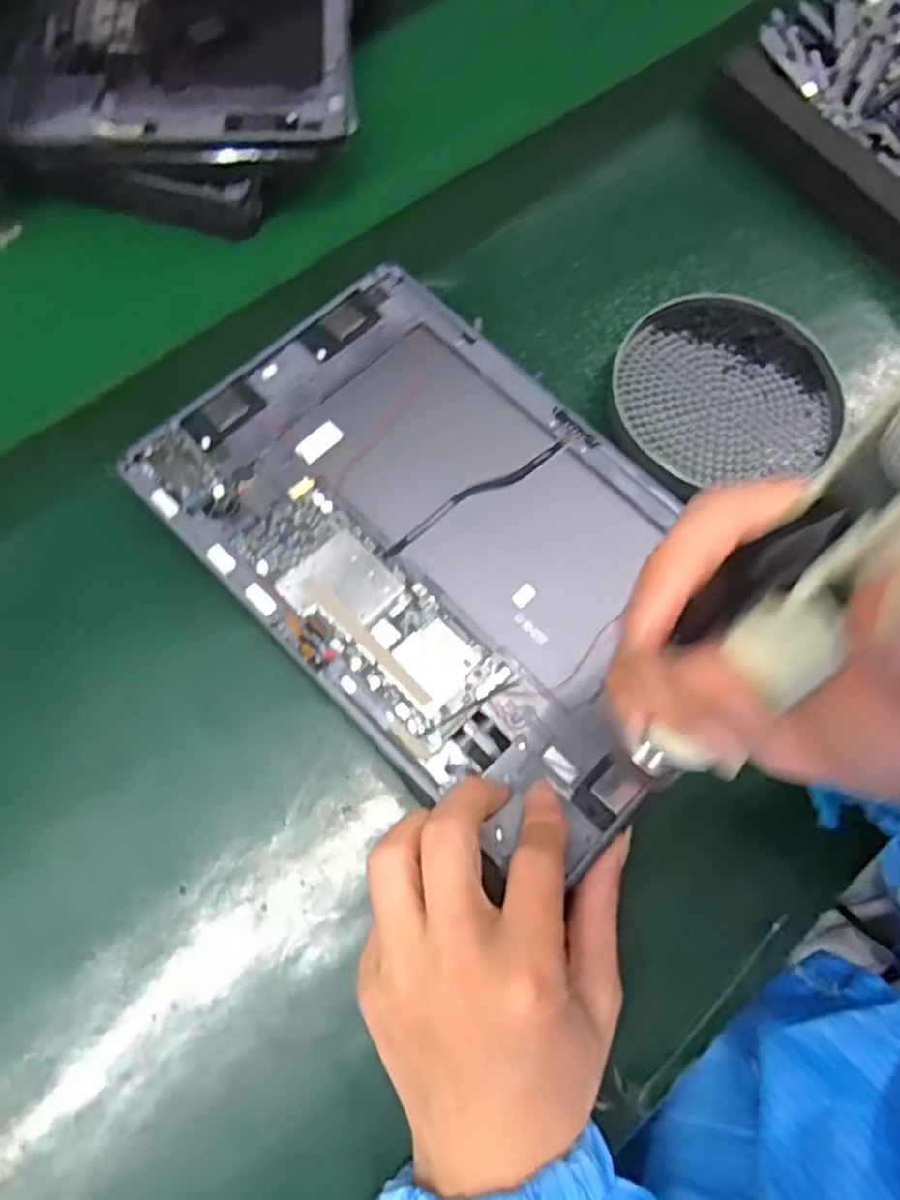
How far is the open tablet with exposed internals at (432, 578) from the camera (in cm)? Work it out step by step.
Endpoints: (230, 376), (631, 822)
Actual size ~ 26.1 cm
Size in pixels = sqrt((631 - 230)**2 + (822 - 376)**2) = 600 px
Focal length ~ 730 px
Distance from the camera = focal length * actual size / size in pixels = 730 * 26.1 / 600 = 31.8 cm
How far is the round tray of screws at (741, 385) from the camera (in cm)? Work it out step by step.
Endpoints: (610, 399), (844, 399)
Actual size ~ 11.9 cm
Size in pixels = 844 - 610 = 234 px
Distance from the camera = focal length * actual size / size in pixels = 730 * 11.9 / 234 = 37.1 cm
